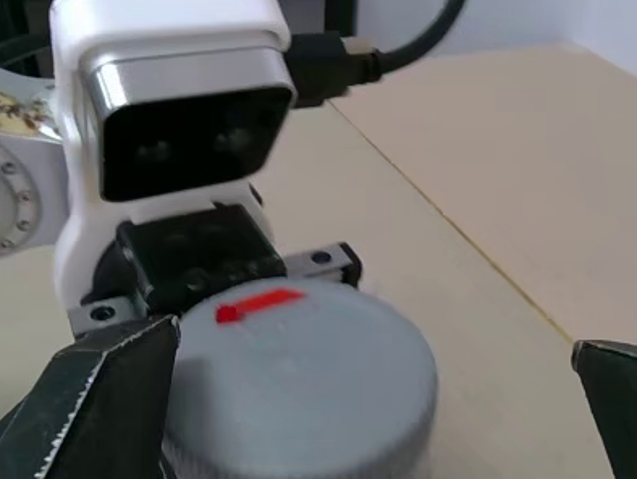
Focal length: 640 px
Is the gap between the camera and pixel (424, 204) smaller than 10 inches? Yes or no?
no
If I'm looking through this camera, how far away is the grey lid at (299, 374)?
around 10 centimeters
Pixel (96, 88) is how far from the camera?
around 12 centimeters
